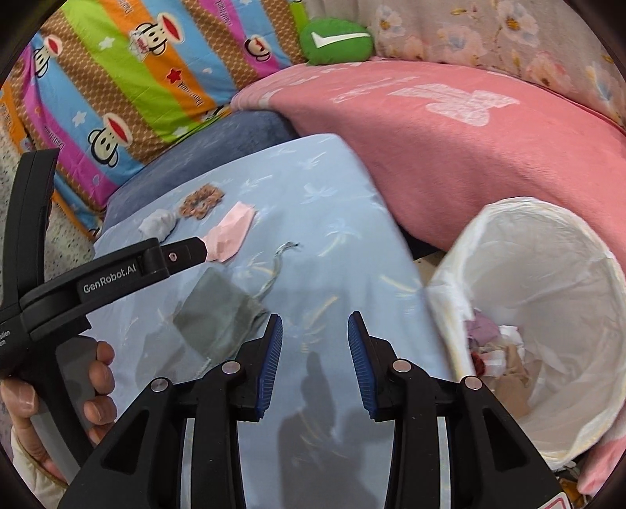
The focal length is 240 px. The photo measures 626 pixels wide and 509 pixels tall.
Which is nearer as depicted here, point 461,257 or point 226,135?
point 461,257

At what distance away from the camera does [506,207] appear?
0.179m

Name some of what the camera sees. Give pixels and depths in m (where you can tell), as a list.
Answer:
- pouch (219,313): 0.216 m
- white liner (567,274)

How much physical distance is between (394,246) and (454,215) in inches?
7.64

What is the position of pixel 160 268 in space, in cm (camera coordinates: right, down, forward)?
(-7.0, 0.2, 9.4)

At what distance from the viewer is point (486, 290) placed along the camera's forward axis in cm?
27.4

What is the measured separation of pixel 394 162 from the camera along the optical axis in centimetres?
38.3

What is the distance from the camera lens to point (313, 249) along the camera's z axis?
0.236m

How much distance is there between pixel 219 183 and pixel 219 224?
13.4 cm

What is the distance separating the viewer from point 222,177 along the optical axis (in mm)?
409

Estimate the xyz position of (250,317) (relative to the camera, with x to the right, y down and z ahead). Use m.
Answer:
(-0.055, 0.047, 0.200)

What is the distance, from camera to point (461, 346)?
129 mm

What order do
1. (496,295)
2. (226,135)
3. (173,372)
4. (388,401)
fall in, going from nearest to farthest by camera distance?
(388,401)
(173,372)
(496,295)
(226,135)

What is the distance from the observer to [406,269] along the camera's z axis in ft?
0.644

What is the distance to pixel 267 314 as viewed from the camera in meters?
0.202

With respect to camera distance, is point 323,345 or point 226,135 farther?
point 226,135

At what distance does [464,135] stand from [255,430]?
0.397 metres

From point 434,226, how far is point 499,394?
11.35 inches
